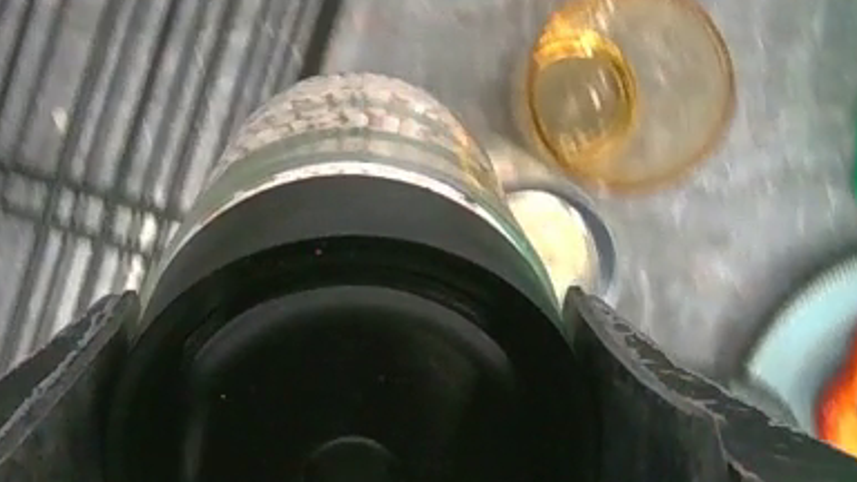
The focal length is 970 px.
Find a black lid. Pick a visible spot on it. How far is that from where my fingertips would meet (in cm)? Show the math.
Where the fingertips would meet: at (355, 317), depth ≈ 14.9 cm
Black lid: at (351, 317), depth ≈ 11.4 cm
Forward = object depth - fingertip depth = 11.4 - 14.9 = -3.5 cm
Right of the fingertips ≈ 0.0 cm
Down from the fingertips ≈ -0.4 cm
Straight-line distance = √(forward² + right² + down²) = √((-3.5)² + 0.0² + (-0.4)²) = 3.5 cm
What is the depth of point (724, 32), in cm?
47.4
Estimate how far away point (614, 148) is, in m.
0.468
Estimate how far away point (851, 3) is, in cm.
47.5
